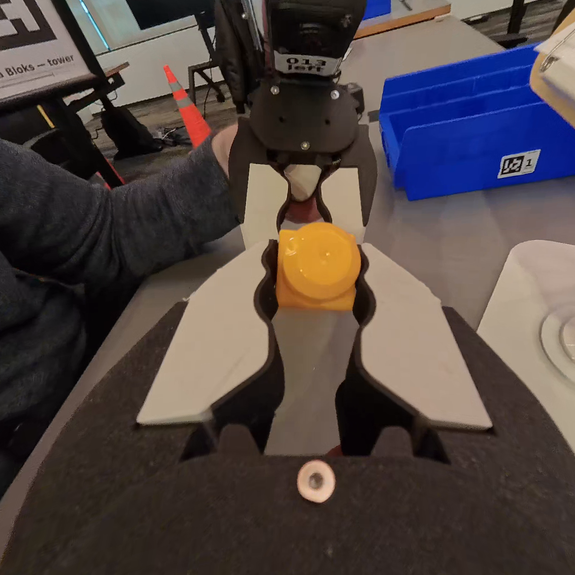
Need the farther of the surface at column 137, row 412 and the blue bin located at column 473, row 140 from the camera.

the blue bin located at column 473, row 140

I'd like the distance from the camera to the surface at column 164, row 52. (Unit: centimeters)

432.5 centimeters

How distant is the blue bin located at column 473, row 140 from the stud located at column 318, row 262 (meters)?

0.334 meters

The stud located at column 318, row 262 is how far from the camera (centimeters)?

9.9 centimeters

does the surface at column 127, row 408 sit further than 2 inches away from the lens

yes

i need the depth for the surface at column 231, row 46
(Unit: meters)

1.848 meters

